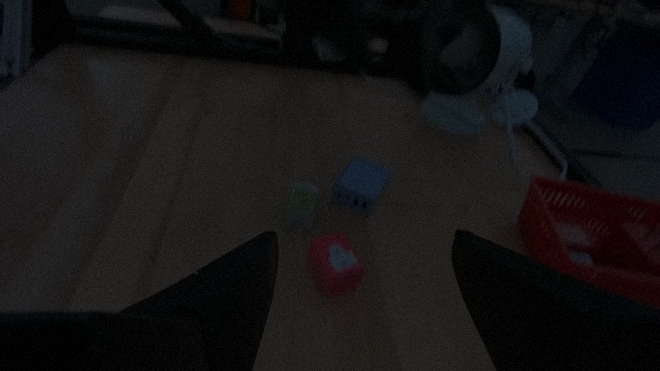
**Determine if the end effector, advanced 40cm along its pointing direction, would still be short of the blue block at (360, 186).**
no

